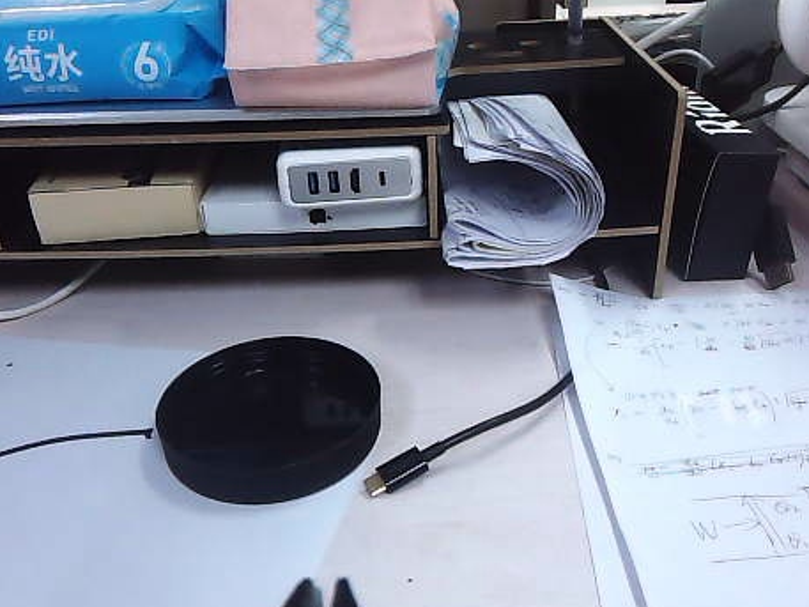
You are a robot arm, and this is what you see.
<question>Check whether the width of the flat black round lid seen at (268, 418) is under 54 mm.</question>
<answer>No</answer>
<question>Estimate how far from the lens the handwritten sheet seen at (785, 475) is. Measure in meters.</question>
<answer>0.331 m</answer>
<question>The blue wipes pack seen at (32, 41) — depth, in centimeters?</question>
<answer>40.9 cm</answer>
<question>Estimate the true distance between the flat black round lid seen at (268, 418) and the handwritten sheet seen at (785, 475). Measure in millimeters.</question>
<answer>221 mm</answer>
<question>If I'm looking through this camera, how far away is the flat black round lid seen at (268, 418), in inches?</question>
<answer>14.4 in</answer>
